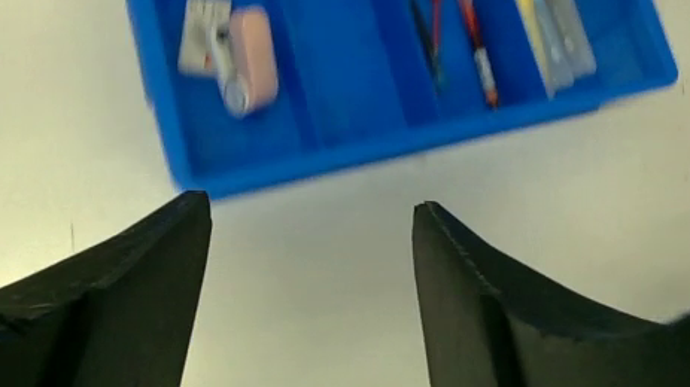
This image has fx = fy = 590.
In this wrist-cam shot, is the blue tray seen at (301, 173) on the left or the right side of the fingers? left
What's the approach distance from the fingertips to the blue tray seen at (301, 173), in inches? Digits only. 4.7
